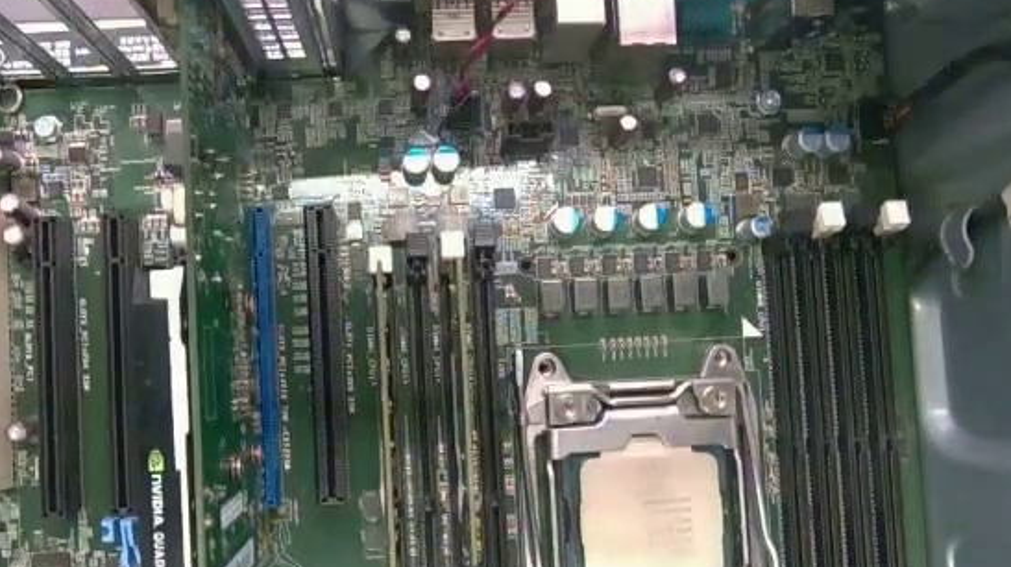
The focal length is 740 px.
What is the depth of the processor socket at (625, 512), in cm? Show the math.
Physical span ≈ 7.5 cm
Endpoints: (524, 517), (764, 507)
Apparent span = √((764 − 524)² + (517 − 507)²) = 240 px
Depth = focal length × physical span / apparent span = 740 × 7.5 / 240 = 23.1 cm
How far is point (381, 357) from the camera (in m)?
0.23
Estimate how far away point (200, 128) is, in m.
0.16
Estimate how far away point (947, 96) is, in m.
0.21
